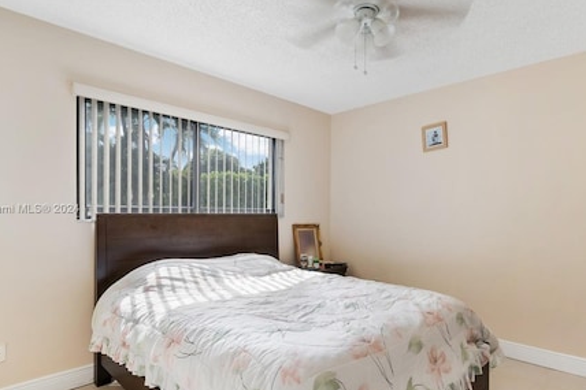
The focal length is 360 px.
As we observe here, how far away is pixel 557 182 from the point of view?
2.57 meters

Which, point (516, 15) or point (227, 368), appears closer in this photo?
point (227, 368)

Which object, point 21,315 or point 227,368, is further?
point 21,315

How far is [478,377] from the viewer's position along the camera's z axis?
6.39 feet

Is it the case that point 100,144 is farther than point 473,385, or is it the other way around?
point 100,144

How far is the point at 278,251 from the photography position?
3826 millimetres

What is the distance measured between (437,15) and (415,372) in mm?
2015

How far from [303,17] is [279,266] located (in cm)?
193

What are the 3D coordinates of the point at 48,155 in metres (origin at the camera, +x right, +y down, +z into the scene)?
(-1.57, -0.25, 2.63)

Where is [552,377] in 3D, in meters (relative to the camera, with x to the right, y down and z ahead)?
(1.94, 1.36, 2.41)

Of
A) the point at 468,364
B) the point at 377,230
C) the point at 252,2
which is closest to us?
the point at 468,364

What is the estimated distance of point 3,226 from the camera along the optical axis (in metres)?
2.47

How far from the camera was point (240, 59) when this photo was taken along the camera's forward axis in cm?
300

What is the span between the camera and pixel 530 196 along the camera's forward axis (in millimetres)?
2712

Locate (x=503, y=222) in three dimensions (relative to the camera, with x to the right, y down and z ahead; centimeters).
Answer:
(180, 23, 287)

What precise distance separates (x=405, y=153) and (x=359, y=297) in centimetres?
196

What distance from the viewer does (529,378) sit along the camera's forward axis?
7.92ft

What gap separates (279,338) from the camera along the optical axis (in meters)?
1.49

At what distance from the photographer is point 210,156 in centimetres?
344

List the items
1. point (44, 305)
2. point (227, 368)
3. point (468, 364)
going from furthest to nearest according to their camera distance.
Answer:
point (44, 305)
point (468, 364)
point (227, 368)

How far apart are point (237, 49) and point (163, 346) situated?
6.84 ft

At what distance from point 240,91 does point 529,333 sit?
336 centimetres

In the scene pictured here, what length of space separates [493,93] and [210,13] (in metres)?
2.32
